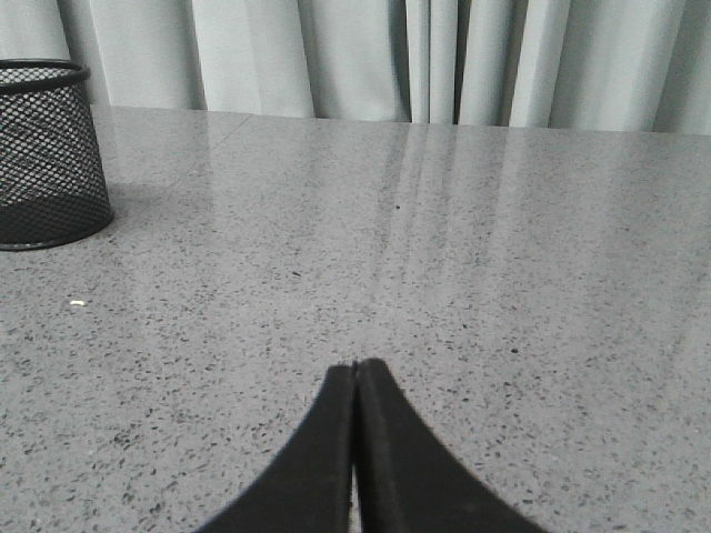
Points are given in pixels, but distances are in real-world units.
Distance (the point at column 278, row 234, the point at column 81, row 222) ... 12.0 centimeters.
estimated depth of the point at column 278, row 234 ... 35.6 centimeters.
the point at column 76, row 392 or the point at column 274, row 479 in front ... The point at column 274, row 479.
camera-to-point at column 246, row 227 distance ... 36.5 centimeters.
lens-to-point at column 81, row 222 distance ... 33.9 centimeters.
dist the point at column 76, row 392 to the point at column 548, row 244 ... 27.6 centimeters.
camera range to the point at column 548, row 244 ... 35.1 centimeters.
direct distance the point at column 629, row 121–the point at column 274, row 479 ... 62.8 centimeters.
